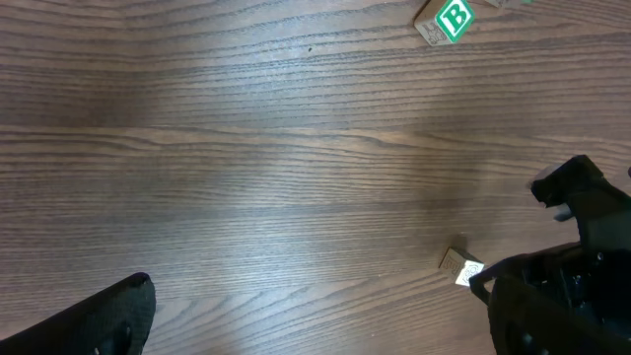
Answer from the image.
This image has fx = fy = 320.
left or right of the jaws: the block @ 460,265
right
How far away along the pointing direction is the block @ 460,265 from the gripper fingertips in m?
0.212 meters
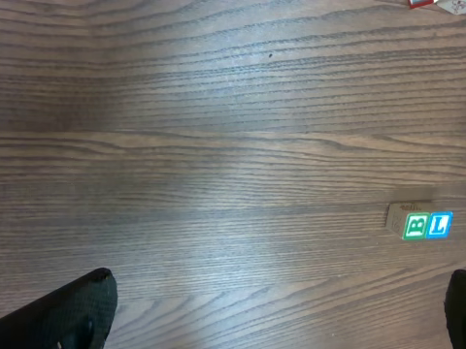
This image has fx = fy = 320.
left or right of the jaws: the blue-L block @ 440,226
right
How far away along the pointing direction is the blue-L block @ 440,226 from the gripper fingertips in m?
0.207 meters
